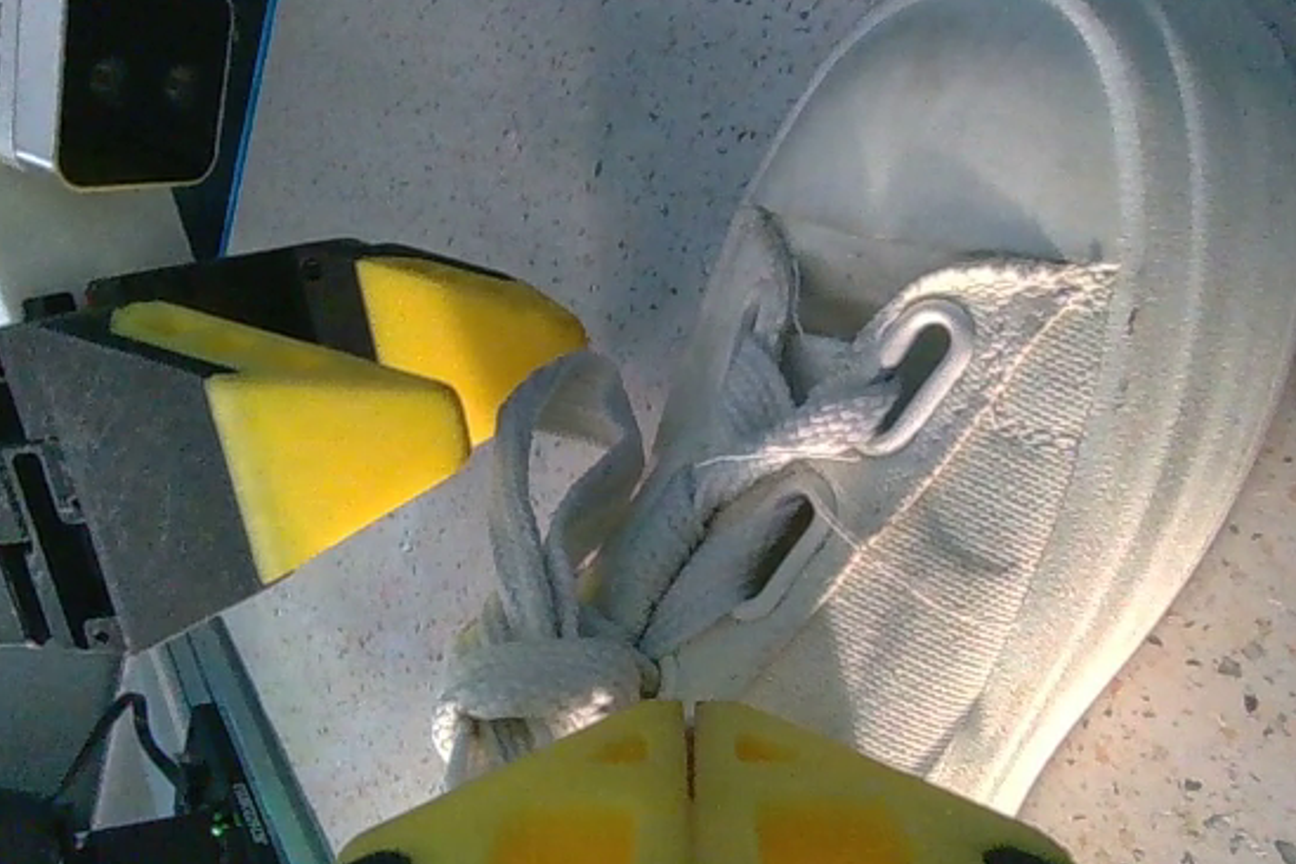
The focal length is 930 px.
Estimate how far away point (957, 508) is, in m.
0.123
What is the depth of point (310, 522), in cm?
14.7
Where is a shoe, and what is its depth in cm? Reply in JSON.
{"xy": [990, 357], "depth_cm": 12.2}
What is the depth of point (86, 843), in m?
0.410
